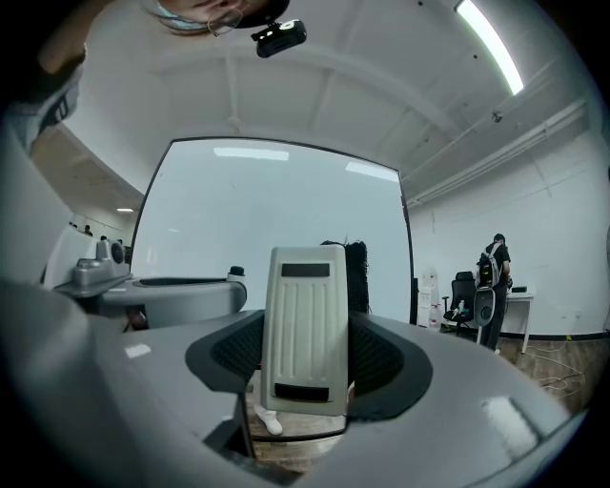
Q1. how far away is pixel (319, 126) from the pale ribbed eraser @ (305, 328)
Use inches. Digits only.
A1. 119.5

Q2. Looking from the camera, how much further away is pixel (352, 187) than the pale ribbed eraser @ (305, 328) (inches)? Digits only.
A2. 21.5

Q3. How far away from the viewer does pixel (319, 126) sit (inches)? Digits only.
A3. 86.2

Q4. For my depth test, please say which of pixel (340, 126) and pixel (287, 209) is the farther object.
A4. pixel (340, 126)

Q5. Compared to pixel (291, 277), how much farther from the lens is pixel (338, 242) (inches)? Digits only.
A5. 18.3

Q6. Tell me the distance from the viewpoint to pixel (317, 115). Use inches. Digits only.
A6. 78.2

